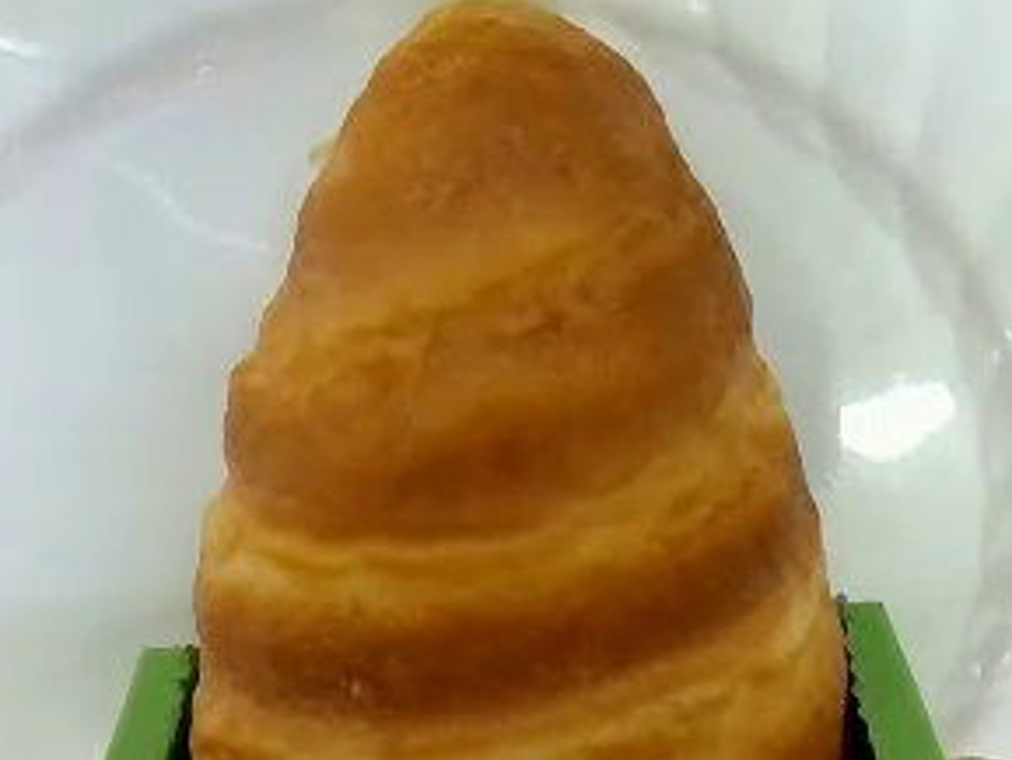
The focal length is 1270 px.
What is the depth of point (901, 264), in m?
0.129
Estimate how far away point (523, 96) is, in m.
0.102
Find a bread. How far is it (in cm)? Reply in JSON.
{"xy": [523, 716], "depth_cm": 9.9}
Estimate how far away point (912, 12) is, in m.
0.117
